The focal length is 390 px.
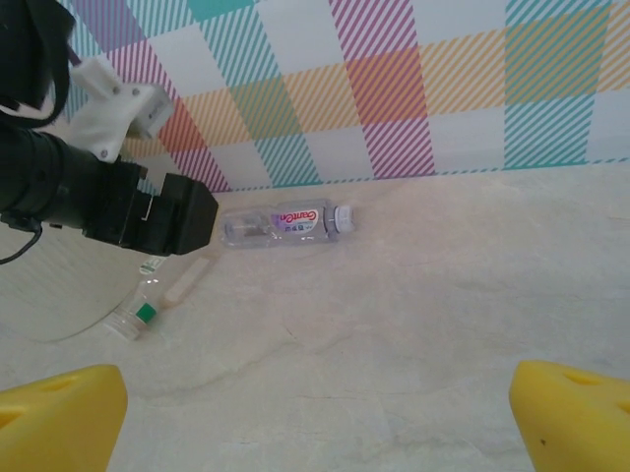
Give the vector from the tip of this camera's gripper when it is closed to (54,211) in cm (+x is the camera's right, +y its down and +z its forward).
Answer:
(-16.5, -5.1, 15.2)

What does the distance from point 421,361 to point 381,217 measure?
0.669ft

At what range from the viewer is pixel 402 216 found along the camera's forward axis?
1.589ft

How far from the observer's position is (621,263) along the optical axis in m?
0.350

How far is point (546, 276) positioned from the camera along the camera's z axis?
364mm

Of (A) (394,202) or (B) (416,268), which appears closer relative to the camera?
(B) (416,268)

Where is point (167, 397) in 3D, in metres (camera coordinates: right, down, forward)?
(-0.150, 0.169, 0.405)

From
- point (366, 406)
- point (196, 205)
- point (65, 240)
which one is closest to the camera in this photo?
point (196, 205)

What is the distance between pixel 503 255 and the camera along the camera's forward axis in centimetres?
39.7

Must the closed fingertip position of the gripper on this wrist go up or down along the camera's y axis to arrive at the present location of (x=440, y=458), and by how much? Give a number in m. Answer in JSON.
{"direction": "down", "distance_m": 0.131}

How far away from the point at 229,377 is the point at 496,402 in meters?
0.250

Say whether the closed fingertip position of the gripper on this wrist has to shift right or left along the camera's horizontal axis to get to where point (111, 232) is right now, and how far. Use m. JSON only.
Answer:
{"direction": "left", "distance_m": 0.141}

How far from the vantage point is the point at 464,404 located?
1.014 ft

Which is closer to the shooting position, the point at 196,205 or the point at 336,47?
the point at 196,205

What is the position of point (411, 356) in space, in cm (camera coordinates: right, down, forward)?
(9.3, 10.9, 35.2)

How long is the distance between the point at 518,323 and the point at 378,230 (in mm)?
191

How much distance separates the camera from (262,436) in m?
0.344

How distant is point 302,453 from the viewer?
32.2 centimetres

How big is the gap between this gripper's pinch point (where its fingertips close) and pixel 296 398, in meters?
0.290

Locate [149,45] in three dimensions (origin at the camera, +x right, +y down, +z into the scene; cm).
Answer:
(-22.3, -26.5, 52.9)

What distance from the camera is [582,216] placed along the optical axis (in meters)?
0.399

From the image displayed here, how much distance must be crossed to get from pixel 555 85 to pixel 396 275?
27.1 cm

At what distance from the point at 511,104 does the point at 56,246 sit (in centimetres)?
55.7

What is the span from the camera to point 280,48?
0.479 meters

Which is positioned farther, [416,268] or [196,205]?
[416,268]

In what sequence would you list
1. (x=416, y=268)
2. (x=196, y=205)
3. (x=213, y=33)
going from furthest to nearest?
(x=213, y=33) → (x=416, y=268) → (x=196, y=205)

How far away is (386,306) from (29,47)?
34.6 centimetres
